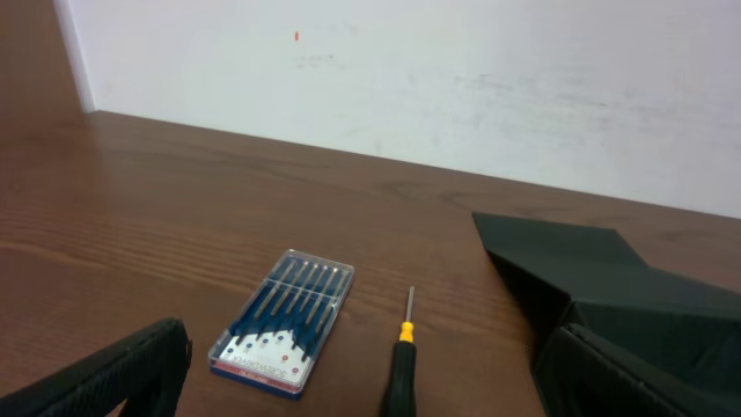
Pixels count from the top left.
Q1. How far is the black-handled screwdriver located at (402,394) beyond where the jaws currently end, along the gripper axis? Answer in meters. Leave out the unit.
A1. 0.101

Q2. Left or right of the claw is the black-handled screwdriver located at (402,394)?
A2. right

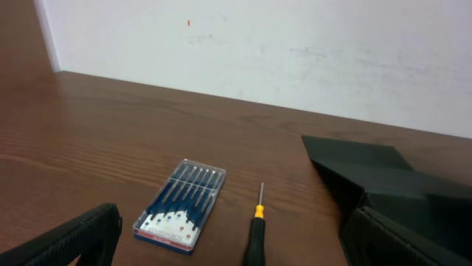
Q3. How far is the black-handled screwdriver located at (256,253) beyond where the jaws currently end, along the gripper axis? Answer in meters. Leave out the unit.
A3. 0.098

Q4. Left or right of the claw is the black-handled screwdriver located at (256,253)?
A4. right

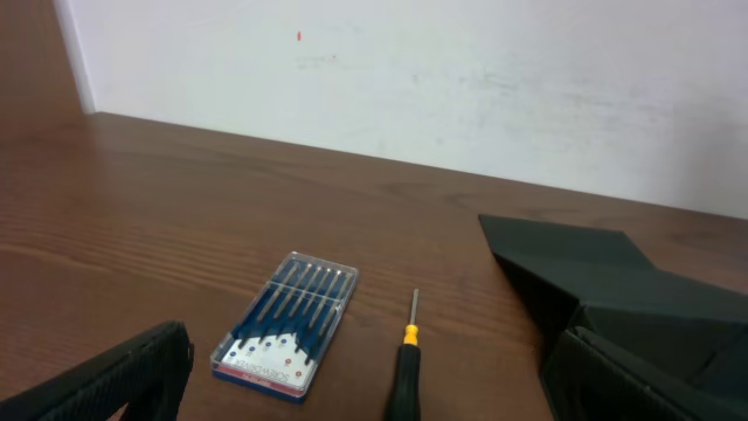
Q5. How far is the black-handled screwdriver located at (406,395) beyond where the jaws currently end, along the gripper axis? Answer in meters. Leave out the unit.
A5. 0.103

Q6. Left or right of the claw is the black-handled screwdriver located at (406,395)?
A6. right

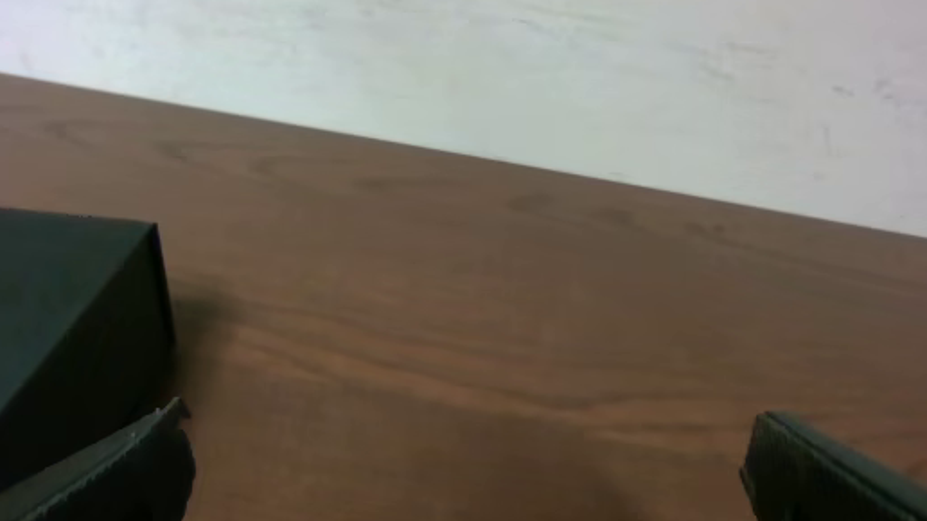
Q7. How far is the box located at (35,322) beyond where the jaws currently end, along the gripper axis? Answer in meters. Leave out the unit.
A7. 0.118

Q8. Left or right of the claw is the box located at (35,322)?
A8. left

